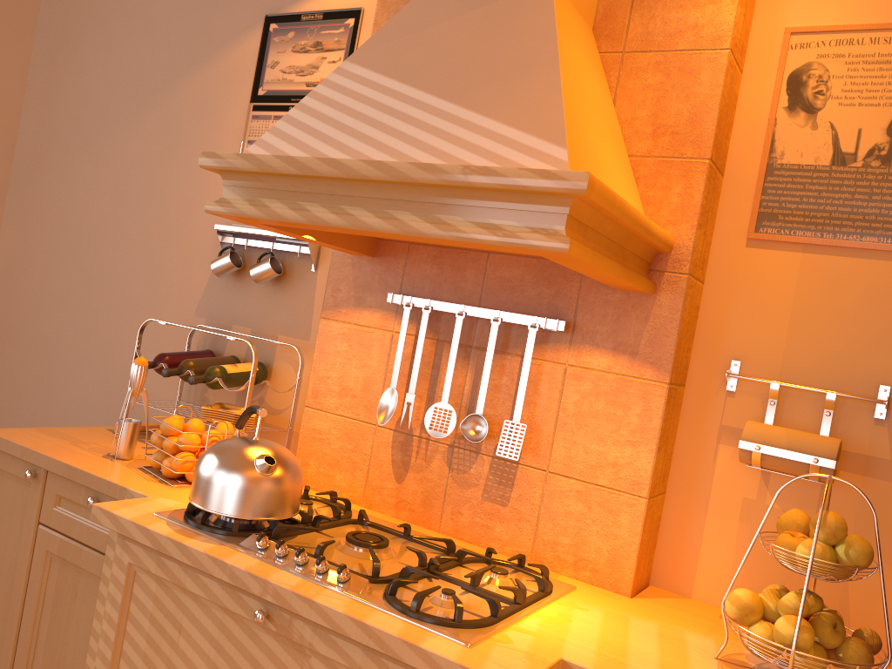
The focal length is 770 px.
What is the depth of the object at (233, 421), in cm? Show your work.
Opposite edges: (206, 423), (264, 420)
Physical size: about 17.4 cm
Size in pixels = sqrt((264 - 206)^2 + (423 - 420)^2) = 58 px
Depth = focal length * physical size / size in pixels = 770 * 17.4 / 58 = 231.0 cm
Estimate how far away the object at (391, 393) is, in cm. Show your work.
Opposite edges: (411, 307), (380, 425)
Physical size: about 31.5 cm
Size in pixels = sqrt((411 - 380)^2 + (425 - 307)^2) = 122 px
Depth = focal length * physical size / size in pixels = 770 * 31.5 / 122 = 198.8 cm
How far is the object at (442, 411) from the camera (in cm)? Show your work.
Opposite edges: (457, 312), (447, 436)
Physical size: about 30.9 cm
Size in pixels = sqrt((457 - 447)^2 + (436 - 312)^2) = 124 px
Depth = focal length * physical size / size in pixels = 770 * 30.9 / 124 = 191.9 cm
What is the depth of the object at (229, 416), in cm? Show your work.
Opposite edges: (200, 416), (265, 417)
Physical size: about 19.4 cm
Size in pixels = sqrt((265 - 200)^2 + (417 - 416)^2) = 65 px
Depth = focal length * physical size / size in pixels = 770 * 19.4 / 65 = 229.8 cm
